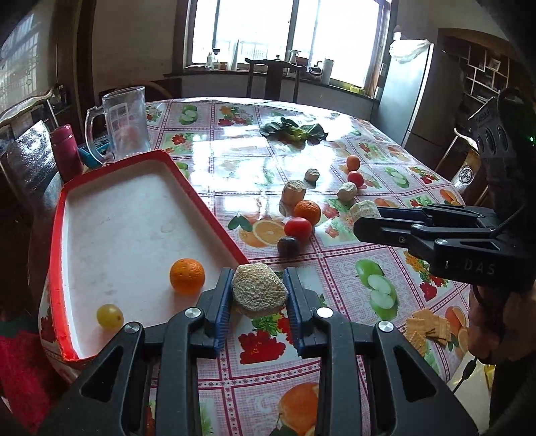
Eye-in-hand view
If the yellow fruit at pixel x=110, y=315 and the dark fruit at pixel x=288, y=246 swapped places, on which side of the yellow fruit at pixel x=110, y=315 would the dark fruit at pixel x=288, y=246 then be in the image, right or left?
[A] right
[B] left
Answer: B
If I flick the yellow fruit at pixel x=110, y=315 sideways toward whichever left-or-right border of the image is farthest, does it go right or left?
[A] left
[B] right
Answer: B
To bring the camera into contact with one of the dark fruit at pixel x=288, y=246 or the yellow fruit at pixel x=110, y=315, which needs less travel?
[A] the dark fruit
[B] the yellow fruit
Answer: B
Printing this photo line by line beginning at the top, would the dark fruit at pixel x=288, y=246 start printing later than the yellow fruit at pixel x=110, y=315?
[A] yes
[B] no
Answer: B
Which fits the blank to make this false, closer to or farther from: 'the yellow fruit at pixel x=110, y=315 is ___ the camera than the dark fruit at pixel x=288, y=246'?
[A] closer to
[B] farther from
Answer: B
